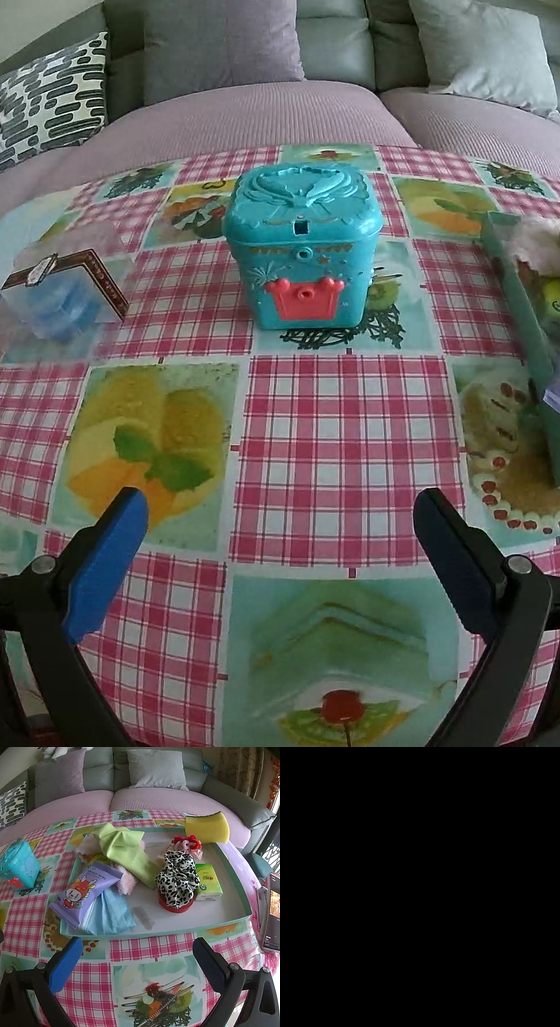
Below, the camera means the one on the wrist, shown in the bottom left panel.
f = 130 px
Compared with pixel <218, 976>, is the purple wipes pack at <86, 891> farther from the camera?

Yes

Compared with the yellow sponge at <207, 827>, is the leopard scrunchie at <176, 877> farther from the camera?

No

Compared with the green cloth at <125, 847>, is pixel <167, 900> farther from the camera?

No

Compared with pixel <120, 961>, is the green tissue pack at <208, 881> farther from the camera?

Yes

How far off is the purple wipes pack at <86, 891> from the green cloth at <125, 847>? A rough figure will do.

About 0.10m

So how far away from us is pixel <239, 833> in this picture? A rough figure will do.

About 0.55m

